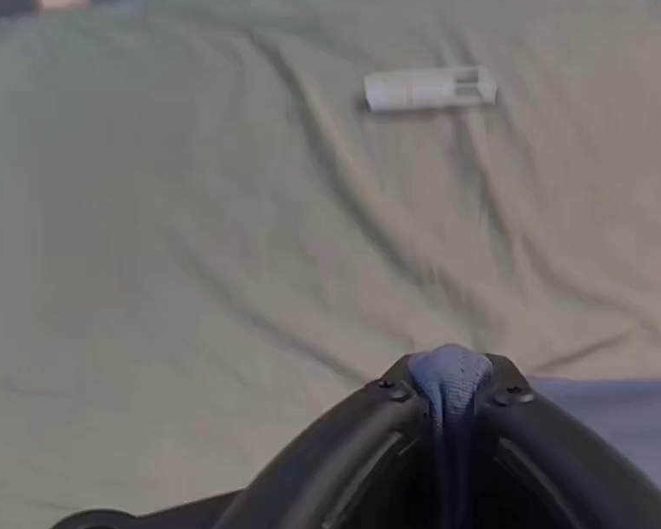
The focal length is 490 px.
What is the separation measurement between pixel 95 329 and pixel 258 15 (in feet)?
1.88

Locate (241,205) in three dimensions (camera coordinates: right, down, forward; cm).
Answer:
(-8.7, -5.4, 47.0)

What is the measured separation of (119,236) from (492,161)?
38.5 centimetres

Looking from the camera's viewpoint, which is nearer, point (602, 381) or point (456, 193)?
point (602, 381)

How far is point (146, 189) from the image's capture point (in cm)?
49.2

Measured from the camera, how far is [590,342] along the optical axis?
34.7 centimetres

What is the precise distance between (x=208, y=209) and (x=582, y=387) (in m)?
0.36

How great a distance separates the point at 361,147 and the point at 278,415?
11.49 inches

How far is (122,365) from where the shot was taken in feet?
1.23

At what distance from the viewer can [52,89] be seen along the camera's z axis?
0.64 metres

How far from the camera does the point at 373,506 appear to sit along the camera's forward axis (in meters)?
0.08

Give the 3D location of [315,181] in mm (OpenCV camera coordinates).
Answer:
(-16, -81, 482)

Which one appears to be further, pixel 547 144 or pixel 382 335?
pixel 547 144

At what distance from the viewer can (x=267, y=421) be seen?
34.1 centimetres

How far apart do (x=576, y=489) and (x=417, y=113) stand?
52.6 centimetres

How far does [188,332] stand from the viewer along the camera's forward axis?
0.39 metres

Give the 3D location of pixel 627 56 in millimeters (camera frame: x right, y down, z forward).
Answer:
(457, -317, 611)

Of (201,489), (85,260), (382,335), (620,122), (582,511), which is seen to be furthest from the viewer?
(620,122)

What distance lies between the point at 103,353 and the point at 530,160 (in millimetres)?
451

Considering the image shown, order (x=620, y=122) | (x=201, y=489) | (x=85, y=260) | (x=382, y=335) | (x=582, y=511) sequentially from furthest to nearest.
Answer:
(x=620, y=122)
(x=85, y=260)
(x=382, y=335)
(x=201, y=489)
(x=582, y=511)

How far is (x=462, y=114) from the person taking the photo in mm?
535

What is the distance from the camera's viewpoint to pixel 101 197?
0.49 metres

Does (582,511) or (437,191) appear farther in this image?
(437,191)
